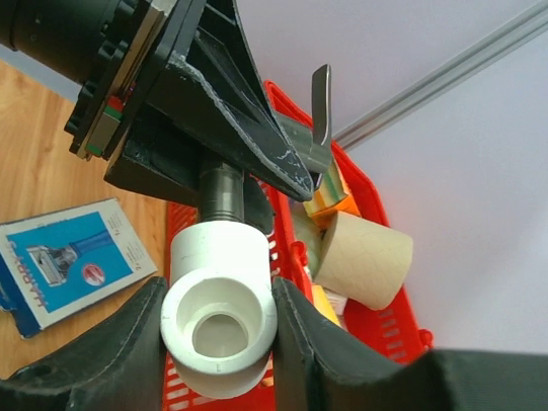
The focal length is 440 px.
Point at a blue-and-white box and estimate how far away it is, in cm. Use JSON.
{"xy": [63, 257], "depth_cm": 47.3}
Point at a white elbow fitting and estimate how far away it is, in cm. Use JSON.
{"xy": [218, 314], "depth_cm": 13.9}
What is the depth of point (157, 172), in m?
0.183
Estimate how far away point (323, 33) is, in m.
0.656
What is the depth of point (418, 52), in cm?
70.3
